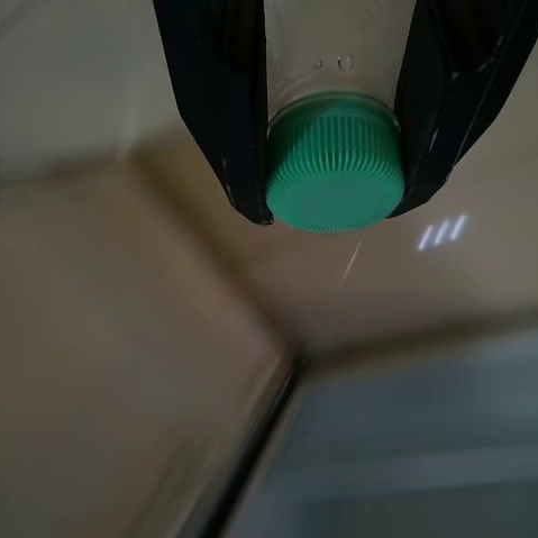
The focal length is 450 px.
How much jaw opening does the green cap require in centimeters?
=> 2.5
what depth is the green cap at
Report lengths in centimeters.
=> 8.0
